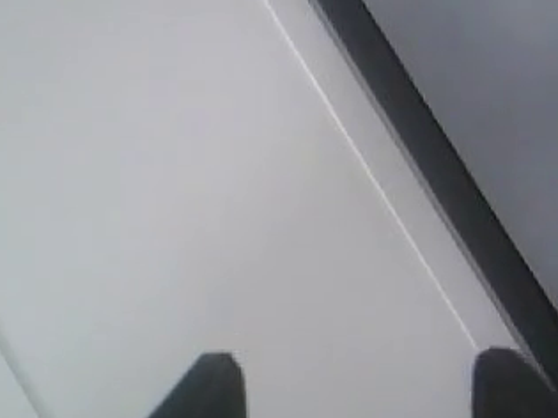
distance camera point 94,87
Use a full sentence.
From the lens, point 94,87 is about 112.5 centimeters away.
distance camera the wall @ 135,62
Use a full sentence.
From the lens, the wall @ 135,62 is about 113.0 centimeters away.
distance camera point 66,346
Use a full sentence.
From the lens, point 66,346 is about 112.4 centimeters away.
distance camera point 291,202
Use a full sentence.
From the lens, point 291,202 is about 113.5 centimeters away.
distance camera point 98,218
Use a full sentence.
From the lens, point 98,218 is about 112.6 centimeters away.
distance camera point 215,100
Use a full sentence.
From the lens, point 215,100 is about 113.7 centimeters away.
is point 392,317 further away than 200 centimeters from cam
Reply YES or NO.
NO.
